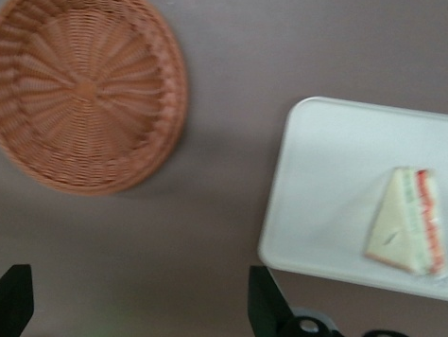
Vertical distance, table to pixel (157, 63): 0.7 inches
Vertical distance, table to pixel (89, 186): 2.0 inches
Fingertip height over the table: 15.2 inches
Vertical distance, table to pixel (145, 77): 0.6 inches
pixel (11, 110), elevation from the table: 1.0 inches
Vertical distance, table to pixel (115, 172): 1.4 inches
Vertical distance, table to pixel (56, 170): 1.4 inches
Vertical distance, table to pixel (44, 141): 0.6 inches
